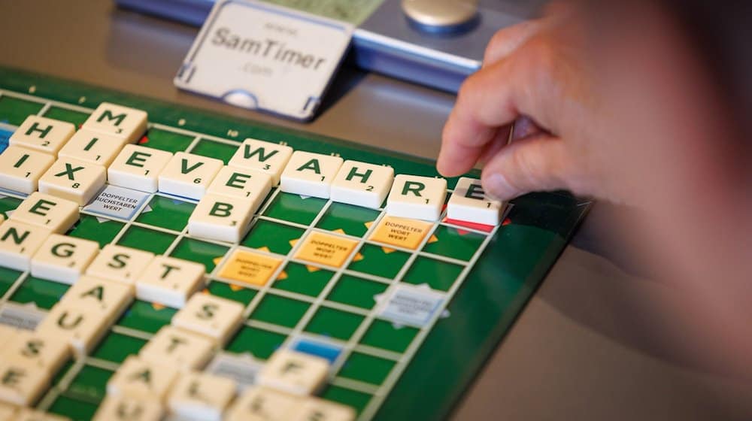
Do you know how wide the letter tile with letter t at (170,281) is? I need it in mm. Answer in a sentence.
In reality, the letter tile with letter t at (170,281) is 20 millimeters wide.
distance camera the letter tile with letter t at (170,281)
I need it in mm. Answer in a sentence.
The distance between the lens and the letter tile with letter t at (170,281) is 446 millimeters.
